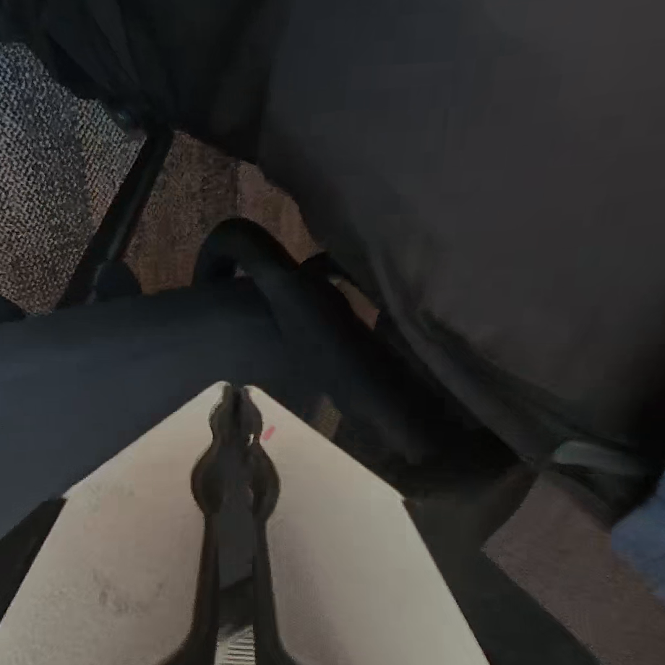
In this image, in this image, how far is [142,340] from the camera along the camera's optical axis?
1.138 feet

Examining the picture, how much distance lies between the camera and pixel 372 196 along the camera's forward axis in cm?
29.2

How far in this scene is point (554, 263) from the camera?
222 mm

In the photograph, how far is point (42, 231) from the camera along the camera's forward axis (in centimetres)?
76.0

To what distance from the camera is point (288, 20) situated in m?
0.319

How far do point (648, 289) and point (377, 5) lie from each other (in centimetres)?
16.4

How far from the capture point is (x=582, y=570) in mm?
449

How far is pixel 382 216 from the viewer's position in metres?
0.289

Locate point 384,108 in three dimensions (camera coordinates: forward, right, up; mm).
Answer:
(279, 17, 90)

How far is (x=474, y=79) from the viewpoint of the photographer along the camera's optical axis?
24.8cm

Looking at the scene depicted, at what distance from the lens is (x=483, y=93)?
9.62 inches

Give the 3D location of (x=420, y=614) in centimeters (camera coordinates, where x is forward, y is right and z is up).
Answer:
(7.3, 1.1, -3.7)

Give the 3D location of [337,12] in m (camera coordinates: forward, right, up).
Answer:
(0.294, -0.004, 0.135)
